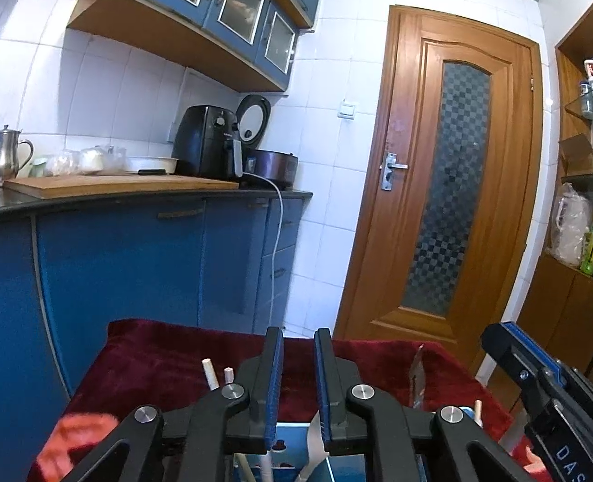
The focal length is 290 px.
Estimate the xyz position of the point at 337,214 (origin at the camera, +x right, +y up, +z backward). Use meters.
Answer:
(0.203, 0.133, -1.429)

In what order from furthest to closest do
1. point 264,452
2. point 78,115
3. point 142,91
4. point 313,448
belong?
point 142,91 → point 78,115 → point 313,448 → point 264,452

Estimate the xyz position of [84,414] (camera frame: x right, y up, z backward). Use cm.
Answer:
(-22.8, -17.8, -19.9)

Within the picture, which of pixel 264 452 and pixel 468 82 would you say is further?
pixel 468 82

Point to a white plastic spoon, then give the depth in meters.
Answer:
[313,450], 0.147 meters

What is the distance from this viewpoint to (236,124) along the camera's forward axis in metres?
1.05

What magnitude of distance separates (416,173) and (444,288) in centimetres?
57.5

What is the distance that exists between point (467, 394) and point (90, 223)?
0.69m

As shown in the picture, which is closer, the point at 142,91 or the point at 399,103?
the point at 142,91

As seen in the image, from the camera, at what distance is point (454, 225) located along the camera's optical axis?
3.989 feet

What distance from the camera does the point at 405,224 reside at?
1289mm

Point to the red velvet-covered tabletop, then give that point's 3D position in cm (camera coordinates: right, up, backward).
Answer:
[159,362], at (-18.4, -15.8, -32.6)

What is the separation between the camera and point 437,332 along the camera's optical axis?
1.29 m

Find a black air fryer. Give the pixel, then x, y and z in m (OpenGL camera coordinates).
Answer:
(210, 141), at (-0.311, 0.362, -0.966)

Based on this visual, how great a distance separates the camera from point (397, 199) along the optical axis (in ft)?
4.21

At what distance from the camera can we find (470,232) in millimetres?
1189

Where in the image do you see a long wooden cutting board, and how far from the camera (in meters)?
(122,185), 0.463 meters

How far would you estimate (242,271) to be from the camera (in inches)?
40.39

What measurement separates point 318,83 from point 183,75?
2.241 feet

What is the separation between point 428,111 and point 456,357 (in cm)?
126.4

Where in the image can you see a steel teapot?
(1,155)

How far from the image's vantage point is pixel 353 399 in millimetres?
72

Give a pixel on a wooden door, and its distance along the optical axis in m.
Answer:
[442, 185], 1.210 m
